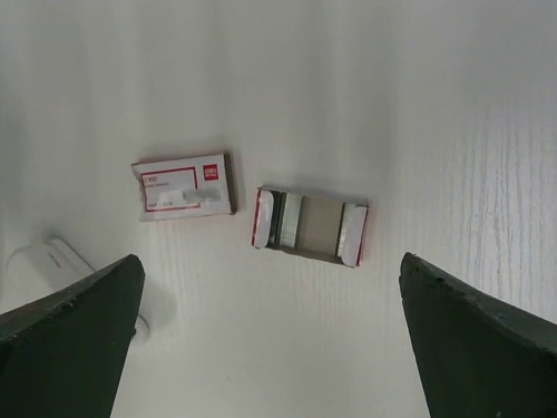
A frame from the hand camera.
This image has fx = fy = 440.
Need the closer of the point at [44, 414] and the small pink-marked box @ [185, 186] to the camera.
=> the point at [44, 414]
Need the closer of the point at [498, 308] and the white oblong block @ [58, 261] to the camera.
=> the point at [498, 308]
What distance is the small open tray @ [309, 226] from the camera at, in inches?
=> 10.8 inches
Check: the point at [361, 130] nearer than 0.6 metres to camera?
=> yes
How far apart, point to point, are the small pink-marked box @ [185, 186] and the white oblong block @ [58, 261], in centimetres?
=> 11.2 centimetres
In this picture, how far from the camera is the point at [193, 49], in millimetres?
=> 277 millimetres
